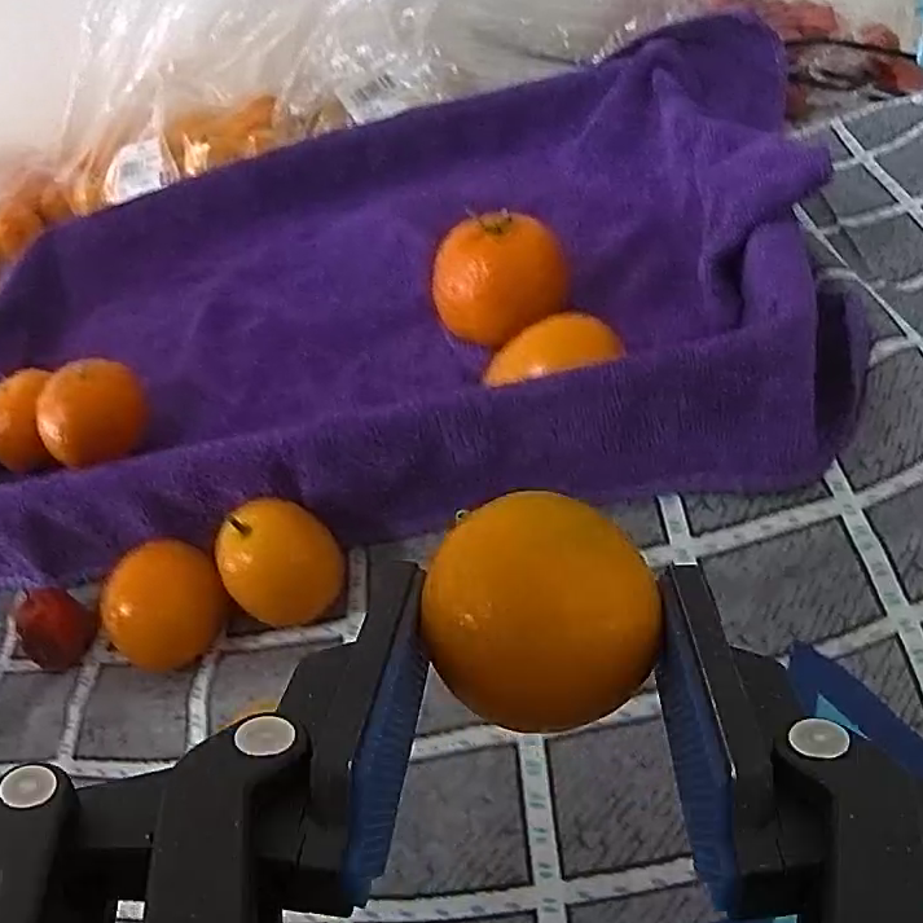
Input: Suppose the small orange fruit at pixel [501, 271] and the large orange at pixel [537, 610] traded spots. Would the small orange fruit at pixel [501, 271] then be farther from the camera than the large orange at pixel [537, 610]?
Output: no
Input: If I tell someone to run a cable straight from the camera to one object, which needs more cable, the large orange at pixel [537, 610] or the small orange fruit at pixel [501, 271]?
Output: the small orange fruit
